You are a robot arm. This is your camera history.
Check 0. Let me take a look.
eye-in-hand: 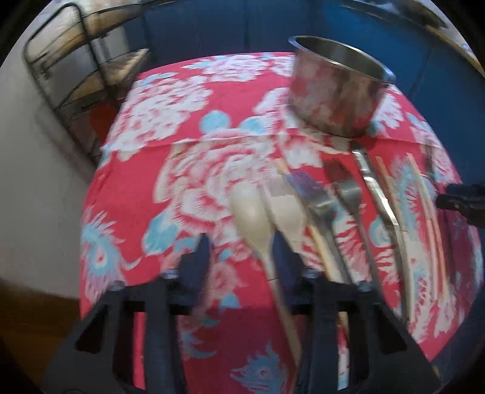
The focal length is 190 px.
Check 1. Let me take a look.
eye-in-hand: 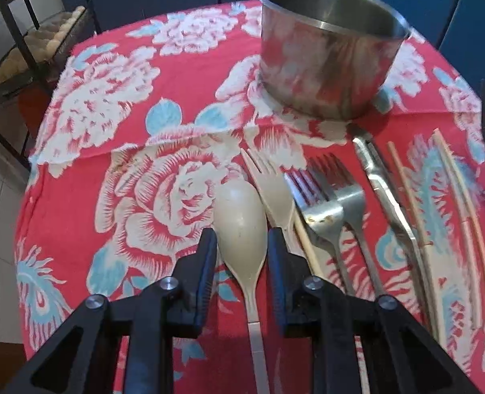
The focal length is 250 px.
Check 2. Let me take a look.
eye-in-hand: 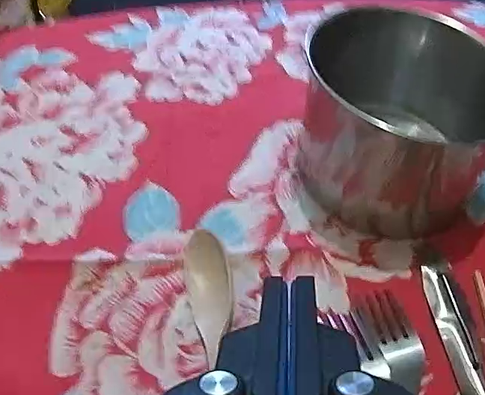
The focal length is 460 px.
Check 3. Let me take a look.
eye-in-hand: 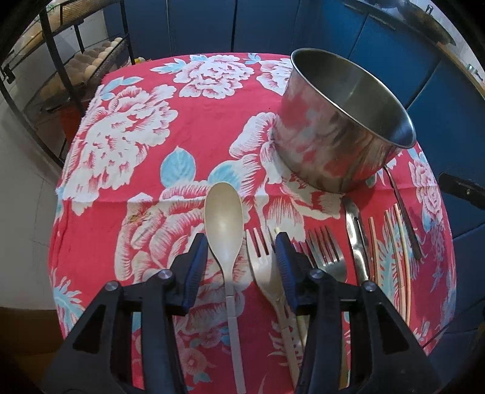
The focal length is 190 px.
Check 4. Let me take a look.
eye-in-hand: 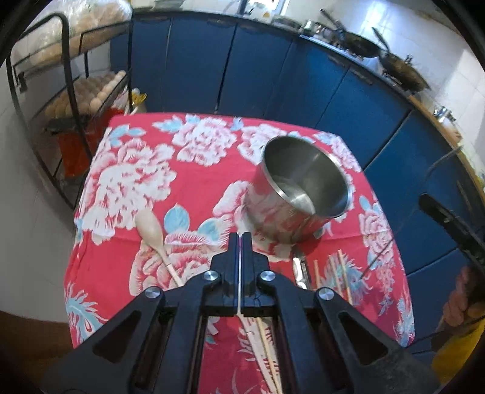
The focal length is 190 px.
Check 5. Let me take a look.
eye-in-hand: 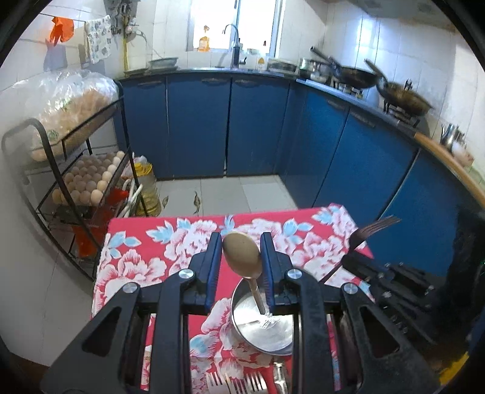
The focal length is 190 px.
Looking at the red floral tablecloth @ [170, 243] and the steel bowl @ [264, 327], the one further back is the red floral tablecloth.
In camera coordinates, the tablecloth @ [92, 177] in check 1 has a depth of 0.16 m.
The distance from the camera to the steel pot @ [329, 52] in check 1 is 0.13 m.
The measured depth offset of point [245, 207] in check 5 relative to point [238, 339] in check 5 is 1.01 m.
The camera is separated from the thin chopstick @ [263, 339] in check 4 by 0.15 m.
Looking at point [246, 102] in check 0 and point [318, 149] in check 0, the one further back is point [246, 102] in check 0.
